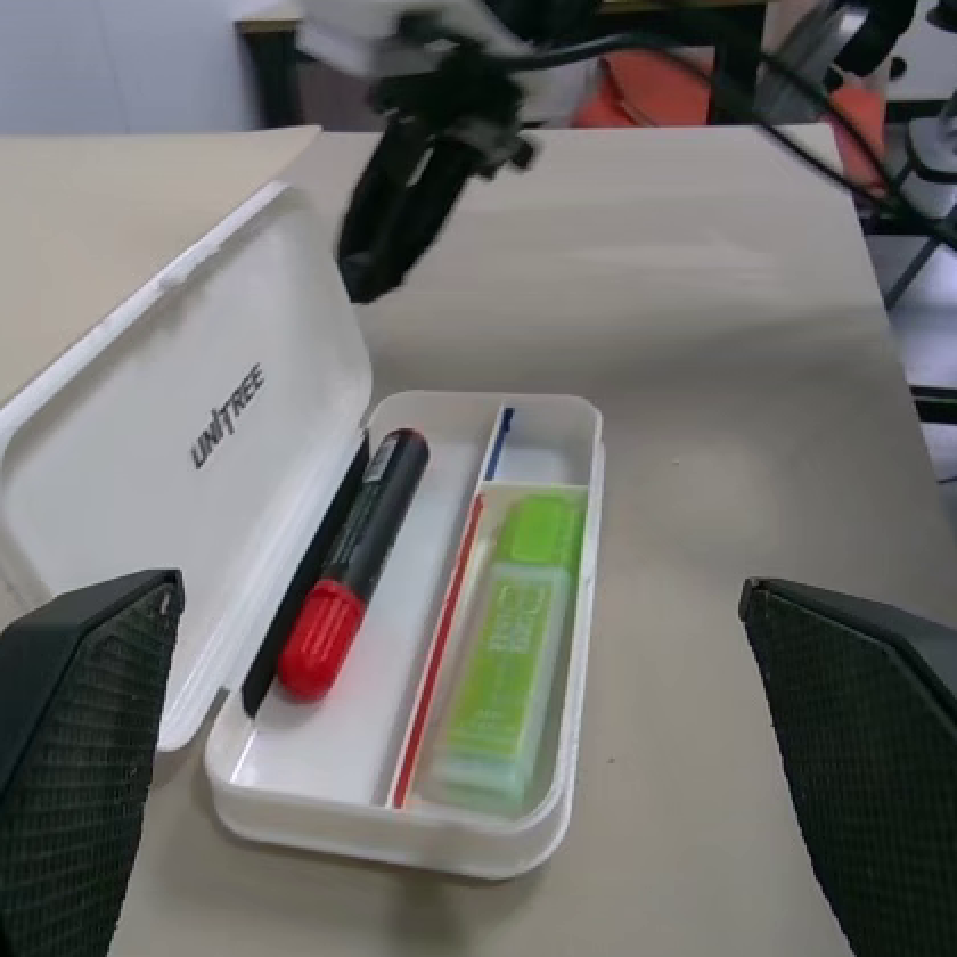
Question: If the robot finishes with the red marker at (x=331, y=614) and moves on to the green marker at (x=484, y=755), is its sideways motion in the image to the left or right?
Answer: right

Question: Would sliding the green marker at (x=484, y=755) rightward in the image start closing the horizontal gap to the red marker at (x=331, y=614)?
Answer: no

